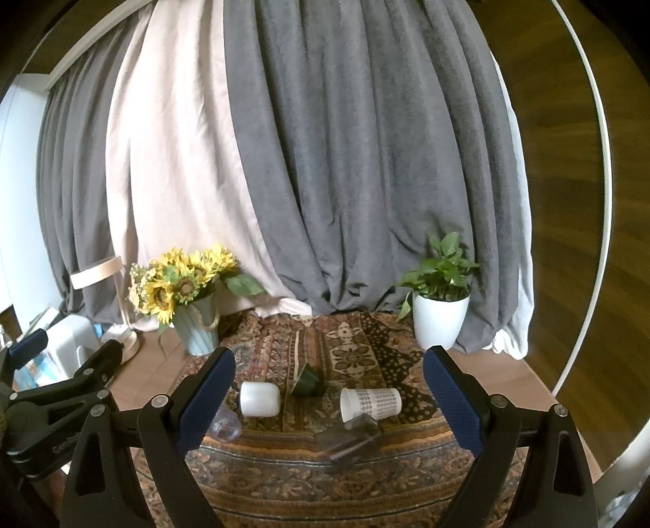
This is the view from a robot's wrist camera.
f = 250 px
1. If you stretched a string from the point at (540, 299) straight to the point at (430, 103), how long would it be?
Approx. 0.496 m
2. Estimate the camera's range to the patterned rug at (366, 479).
Approx. 0.274 m
3. Work out which of the point at (418, 334) and the point at (430, 103) is closer to the camera.
The point at (430, 103)
4. Range to the point at (481, 380)?
Approx. 0.435 m
5. Does the gap between the lens and the point at (540, 299) exceed 0.8 m?
No
